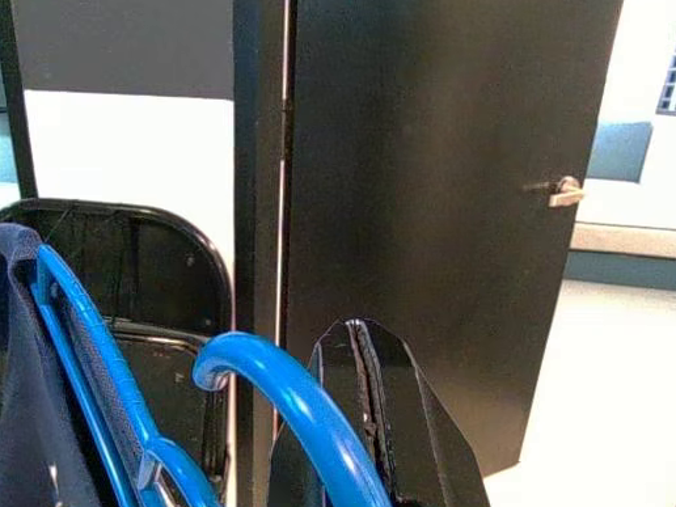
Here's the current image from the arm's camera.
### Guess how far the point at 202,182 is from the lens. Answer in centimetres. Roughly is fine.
About 80 cm from the camera.

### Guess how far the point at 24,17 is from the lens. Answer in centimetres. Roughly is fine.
About 81 cm from the camera.

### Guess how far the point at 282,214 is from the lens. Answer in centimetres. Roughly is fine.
About 86 cm from the camera.

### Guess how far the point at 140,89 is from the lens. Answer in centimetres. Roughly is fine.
About 80 cm from the camera.

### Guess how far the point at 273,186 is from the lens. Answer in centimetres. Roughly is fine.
About 81 cm from the camera.

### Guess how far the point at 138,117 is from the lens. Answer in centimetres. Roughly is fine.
About 80 cm from the camera.

